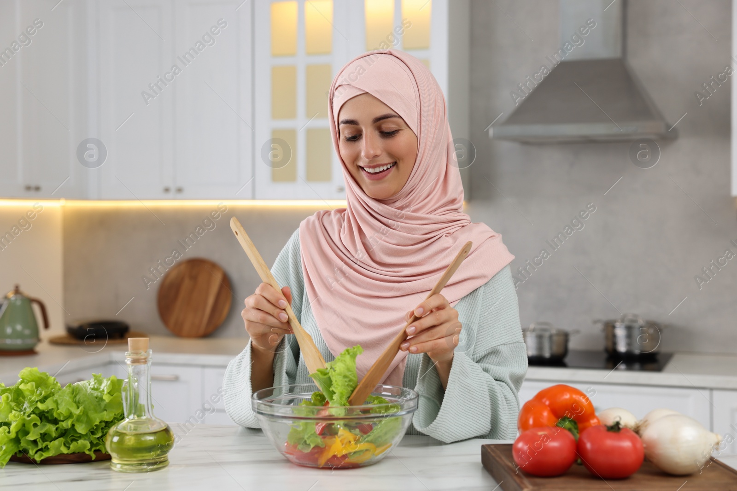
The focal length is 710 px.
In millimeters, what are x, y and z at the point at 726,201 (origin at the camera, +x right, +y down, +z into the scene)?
(1397, -171, 2783)

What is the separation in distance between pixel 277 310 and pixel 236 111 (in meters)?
1.96

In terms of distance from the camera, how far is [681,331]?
9.32ft

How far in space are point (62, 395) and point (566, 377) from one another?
186 centimetres

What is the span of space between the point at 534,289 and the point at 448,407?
6.34ft

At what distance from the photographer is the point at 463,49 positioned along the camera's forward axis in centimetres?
294

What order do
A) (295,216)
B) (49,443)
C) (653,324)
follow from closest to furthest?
(49,443) → (653,324) → (295,216)

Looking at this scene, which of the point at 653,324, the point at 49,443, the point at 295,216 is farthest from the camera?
the point at 295,216

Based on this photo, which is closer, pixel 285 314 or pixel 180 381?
pixel 285 314

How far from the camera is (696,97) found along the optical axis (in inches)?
110

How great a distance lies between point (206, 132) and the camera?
2969mm

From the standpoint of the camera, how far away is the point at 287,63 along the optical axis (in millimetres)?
2889

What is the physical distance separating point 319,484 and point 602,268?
227 centimetres

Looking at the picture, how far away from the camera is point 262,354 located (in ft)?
4.18

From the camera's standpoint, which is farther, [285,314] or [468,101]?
[468,101]

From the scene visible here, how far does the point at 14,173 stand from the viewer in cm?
283

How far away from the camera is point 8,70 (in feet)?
9.19

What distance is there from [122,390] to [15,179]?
2230 mm

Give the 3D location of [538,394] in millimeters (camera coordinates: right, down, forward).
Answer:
(243, 214, 1021)

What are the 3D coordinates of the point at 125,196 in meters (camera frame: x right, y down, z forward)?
(-1.04, -0.21, 3.07)

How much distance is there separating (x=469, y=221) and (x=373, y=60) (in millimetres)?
391

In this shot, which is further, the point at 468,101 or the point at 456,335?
the point at 468,101

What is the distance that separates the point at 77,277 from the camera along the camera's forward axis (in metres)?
3.54
